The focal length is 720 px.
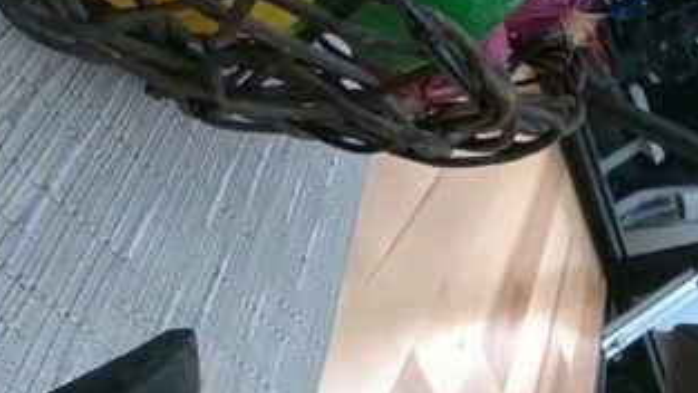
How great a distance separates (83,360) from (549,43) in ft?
0.547

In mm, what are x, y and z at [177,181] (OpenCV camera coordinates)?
(-53, -4, 226)

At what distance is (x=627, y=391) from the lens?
81.1 centimetres

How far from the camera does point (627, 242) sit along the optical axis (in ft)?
2.591

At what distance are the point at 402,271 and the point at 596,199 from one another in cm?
47.5

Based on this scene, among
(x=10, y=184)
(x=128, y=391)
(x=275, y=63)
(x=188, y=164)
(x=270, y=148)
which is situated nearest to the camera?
(x=128, y=391)

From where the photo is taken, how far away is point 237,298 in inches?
9.29

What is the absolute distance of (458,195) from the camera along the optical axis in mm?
440

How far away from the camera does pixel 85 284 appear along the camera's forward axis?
0.185 m

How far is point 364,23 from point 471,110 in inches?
1.20

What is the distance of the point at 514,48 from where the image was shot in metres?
0.232

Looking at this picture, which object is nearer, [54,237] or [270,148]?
[54,237]

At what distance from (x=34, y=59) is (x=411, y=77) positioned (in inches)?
4.14

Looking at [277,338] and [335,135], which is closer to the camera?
[335,135]

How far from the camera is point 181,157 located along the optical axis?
0.230 metres

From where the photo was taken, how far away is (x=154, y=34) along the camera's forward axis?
153 mm

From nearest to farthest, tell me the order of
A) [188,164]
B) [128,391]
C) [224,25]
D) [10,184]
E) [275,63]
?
[128,391]
[224,25]
[275,63]
[10,184]
[188,164]

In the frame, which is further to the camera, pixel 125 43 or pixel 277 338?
pixel 277 338

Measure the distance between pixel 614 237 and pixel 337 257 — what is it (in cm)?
55.9

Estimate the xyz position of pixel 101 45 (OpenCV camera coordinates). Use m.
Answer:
(-0.053, -0.032, 0.158)

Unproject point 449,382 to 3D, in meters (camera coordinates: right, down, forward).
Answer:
(0.051, 0.095, 0.364)

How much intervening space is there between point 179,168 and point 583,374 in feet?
1.578

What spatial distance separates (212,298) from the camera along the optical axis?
22.6 cm
